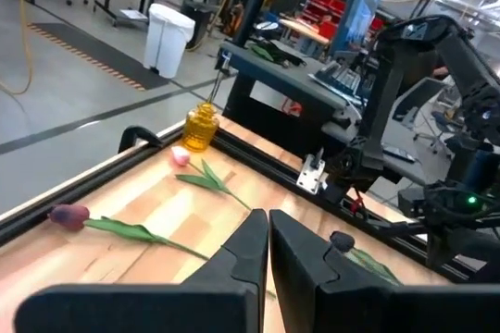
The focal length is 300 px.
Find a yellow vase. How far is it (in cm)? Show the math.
Location: (200, 128)
Opposite edges: (192, 151), (208, 103)
Span in pixels = sqrt((208 - 192)^2 + (151 - 103)^2) = 51 px
Real span ≈ 11.3 cm
Depth = focal length * real span / span in pixels = 300 * 11.3 / 51 = 66.5 cm
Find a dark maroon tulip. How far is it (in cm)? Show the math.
Location: (68, 215)
Opposite edges: (55, 207), (83, 221)
Span in pixels = sqrt((83 - 55)^2 + (221 - 207)^2) = 31 px
Real span ≈ 3.8 cm
Depth = focal length * real span / span in pixels = 300 * 3.8 / 31 = 36.8 cm
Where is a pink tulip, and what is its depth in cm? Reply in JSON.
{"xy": [180, 152], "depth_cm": 59.8}
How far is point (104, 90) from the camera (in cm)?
244.4
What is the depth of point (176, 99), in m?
2.831
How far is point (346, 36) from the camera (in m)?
0.962
